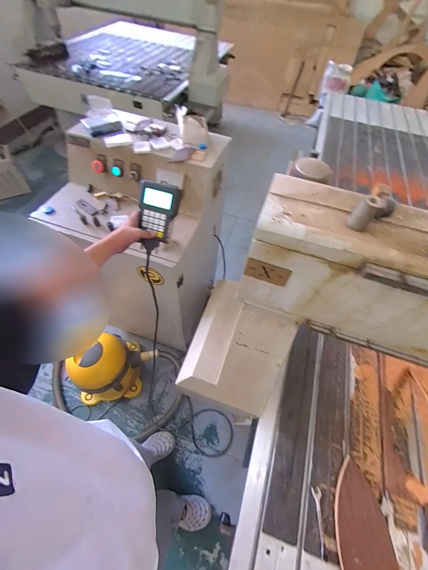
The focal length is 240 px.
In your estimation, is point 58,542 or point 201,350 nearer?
point 58,542

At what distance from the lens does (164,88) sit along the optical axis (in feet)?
7.065

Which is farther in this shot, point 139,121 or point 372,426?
point 139,121

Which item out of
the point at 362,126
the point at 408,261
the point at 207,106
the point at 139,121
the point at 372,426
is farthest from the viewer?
the point at 207,106

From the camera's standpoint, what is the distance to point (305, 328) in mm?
833

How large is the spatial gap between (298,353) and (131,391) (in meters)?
1.025

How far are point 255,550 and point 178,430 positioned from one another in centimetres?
79.8

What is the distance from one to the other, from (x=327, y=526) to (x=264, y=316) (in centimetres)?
53.9

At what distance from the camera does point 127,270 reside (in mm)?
1065

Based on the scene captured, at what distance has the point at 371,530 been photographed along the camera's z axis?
559 millimetres

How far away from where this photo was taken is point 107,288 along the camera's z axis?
112.3 centimetres

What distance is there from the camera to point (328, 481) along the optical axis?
616 millimetres

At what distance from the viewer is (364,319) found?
443mm

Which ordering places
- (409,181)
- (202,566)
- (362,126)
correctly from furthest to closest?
(362,126)
(409,181)
(202,566)

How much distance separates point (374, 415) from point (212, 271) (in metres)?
0.982

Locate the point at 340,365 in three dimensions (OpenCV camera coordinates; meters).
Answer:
(0.420, 0.269, 0.783)

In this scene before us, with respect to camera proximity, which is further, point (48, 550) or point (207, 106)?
point (207, 106)

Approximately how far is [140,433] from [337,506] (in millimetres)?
990

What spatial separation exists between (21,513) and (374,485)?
791mm

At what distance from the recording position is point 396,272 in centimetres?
33.0

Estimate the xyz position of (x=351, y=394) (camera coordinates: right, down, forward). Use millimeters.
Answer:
(433, 344, 741)

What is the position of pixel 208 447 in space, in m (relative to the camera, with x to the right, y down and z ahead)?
(-0.029, 0.873, 1.261)

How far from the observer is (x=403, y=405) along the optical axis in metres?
0.732
